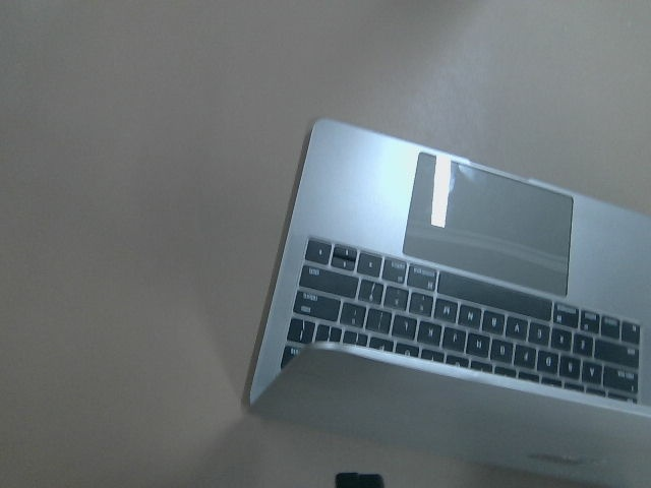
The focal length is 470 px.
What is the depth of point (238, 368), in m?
0.32
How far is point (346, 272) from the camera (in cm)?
34.0
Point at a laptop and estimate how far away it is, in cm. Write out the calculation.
Location: (460, 307)
Opposite edges: (444, 454), (510, 175)
Apparent size = √((510 - 444)² + (454 - 175)²) = 287 px
Real size ≈ 22.0 cm
Distance = focal length × real size / apparent size = 470 × 22.0 / 287 = 36.0 cm
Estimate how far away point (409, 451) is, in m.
0.33
